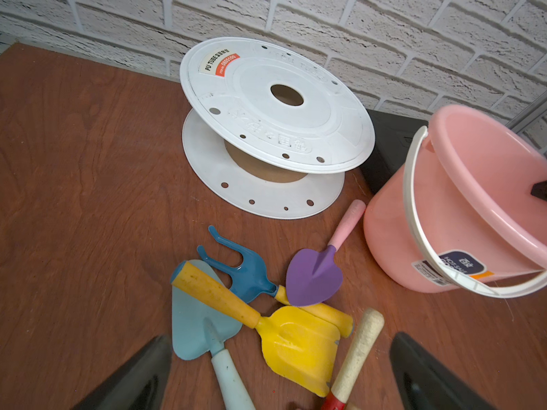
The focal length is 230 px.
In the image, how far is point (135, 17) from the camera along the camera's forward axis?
0.40m

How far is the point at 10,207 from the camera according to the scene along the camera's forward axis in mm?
259

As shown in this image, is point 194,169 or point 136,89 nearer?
point 194,169

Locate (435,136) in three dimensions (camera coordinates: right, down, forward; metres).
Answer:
(0.164, -0.064, 0.228)

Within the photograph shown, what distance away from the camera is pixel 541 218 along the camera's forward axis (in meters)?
0.26

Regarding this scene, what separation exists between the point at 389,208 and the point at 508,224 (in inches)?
5.04

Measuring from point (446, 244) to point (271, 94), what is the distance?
28.6 centimetres

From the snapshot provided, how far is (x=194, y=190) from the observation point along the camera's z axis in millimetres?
332

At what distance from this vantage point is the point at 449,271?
24.1 centimetres

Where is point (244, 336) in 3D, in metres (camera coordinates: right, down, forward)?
(-0.031, 0.137, 0.252)

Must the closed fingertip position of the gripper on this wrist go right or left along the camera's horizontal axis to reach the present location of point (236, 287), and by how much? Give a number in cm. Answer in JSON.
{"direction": "left", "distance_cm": 4.7}

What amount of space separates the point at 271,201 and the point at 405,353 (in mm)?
285

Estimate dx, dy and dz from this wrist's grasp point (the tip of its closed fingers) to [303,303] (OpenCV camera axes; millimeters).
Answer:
(32, 57, 175)

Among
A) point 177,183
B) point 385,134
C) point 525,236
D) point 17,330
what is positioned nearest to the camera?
point 525,236

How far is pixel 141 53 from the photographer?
44.2 centimetres

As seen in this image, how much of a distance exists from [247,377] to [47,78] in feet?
1.60

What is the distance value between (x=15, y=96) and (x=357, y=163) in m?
0.48

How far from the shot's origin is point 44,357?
0.663ft

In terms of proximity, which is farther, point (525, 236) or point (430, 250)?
point (430, 250)

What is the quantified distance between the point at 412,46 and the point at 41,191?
0.64 meters

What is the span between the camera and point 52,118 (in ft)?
1.09

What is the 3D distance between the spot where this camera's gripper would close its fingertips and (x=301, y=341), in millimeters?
189

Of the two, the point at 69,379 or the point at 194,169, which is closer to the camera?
the point at 69,379

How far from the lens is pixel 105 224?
0.904 feet

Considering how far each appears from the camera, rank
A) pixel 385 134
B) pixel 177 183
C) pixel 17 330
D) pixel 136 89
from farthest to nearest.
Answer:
1. pixel 385 134
2. pixel 136 89
3. pixel 177 183
4. pixel 17 330

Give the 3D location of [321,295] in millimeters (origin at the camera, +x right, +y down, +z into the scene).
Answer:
(60, 105, 280)

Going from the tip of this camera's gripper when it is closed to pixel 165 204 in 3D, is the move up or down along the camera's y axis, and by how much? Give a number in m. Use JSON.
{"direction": "up", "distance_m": 0.053}
